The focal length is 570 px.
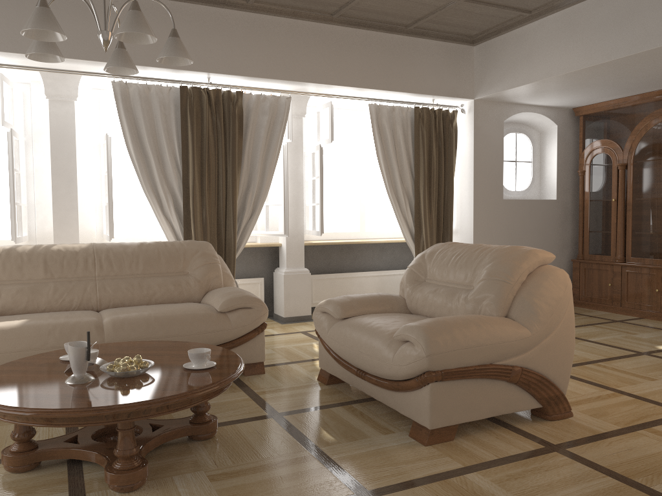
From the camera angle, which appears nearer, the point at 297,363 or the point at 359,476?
the point at 359,476

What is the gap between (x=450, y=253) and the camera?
11.7ft

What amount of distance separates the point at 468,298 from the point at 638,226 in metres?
3.78

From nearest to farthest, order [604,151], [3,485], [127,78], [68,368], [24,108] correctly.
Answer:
1. [3,485]
2. [68,368]
3. [127,78]
4. [24,108]
5. [604,151]

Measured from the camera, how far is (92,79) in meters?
5.06

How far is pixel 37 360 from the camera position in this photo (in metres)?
2.78

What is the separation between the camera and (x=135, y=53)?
4.60 meters

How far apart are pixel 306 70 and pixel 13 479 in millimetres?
4009

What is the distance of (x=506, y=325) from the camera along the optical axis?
2880mm

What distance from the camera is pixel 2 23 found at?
4.19m

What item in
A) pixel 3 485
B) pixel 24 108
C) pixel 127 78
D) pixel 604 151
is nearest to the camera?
pixel 3 485

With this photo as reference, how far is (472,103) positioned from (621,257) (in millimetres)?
2297

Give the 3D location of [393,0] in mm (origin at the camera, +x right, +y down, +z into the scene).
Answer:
(530, -2101, 4872)

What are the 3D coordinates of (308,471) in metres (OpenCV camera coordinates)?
(-0.09, 0.95, 2.42)

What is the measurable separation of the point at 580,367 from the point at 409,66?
130 inches

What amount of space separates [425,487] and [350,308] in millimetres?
1416

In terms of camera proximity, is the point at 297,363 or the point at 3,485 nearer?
the point at 3,485

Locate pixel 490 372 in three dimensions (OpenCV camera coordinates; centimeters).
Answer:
(77, 61, 278)

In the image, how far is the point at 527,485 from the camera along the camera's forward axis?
228cm

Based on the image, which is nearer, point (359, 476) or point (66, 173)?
point (359, 476)

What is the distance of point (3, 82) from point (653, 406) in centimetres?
517

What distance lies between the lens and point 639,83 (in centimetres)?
541

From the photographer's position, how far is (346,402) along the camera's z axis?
3312mm
